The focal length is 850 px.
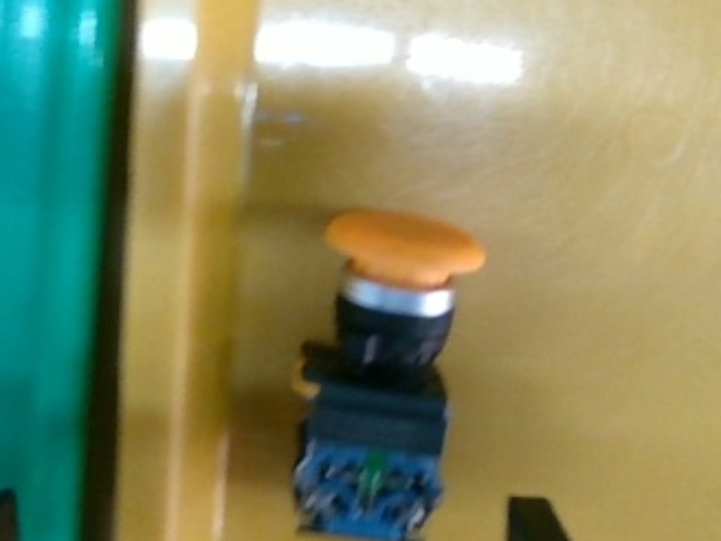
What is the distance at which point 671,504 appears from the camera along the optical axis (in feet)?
0.83

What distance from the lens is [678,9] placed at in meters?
0.22

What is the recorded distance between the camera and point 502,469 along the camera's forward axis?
247 millimetres

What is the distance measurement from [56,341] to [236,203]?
0.195 feet

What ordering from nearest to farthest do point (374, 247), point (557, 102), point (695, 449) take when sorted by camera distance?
point (374, 247), point (557, 102), point (695, 449)

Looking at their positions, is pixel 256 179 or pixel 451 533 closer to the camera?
pixel 256 179

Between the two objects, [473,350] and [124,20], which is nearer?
[124,20]

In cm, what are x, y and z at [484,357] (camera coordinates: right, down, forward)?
(3.4, 2.4, 24.0)

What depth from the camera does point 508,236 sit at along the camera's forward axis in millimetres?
233

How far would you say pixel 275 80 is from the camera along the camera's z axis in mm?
218

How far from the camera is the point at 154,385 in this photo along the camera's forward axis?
210 mm

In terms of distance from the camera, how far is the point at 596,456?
24.7 centimetres

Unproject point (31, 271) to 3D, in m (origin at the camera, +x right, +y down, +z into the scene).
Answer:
(-0.087, 0.000, 0.223)

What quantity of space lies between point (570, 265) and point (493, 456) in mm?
58

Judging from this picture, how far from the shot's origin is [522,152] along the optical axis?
228mm

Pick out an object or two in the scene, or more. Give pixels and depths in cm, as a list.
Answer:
- yellow-capped button [381,383]: 21.1 cm

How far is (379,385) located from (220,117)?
0.08 metres

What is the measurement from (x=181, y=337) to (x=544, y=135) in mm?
108
